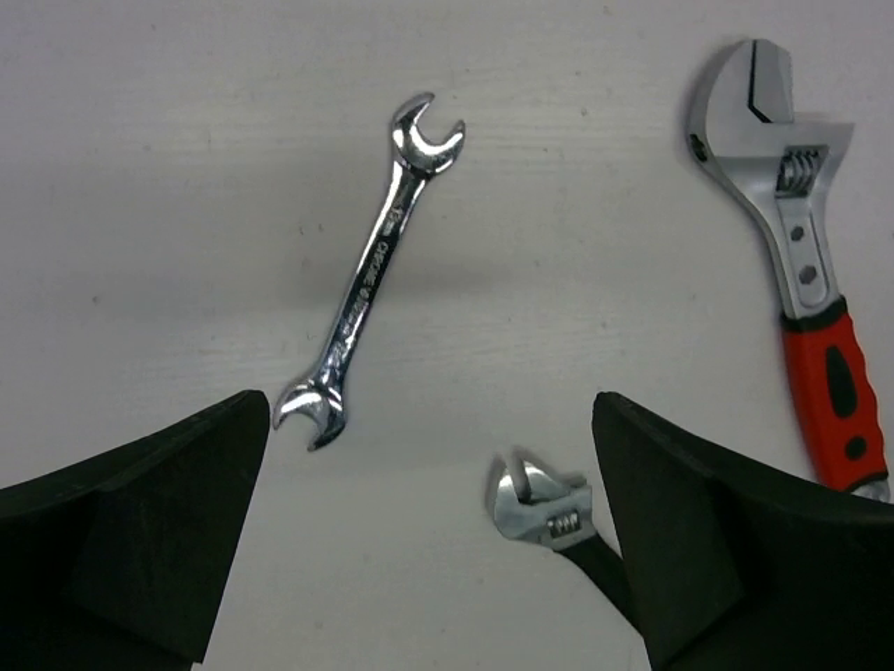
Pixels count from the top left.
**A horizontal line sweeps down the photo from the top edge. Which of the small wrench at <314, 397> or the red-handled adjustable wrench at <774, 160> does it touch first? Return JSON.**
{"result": "the red-handled adjustable wrench"}

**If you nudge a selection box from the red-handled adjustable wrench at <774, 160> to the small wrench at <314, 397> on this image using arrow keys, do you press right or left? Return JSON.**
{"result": "left"}

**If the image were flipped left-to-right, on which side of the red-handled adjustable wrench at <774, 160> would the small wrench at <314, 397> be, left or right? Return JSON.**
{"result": "right"}

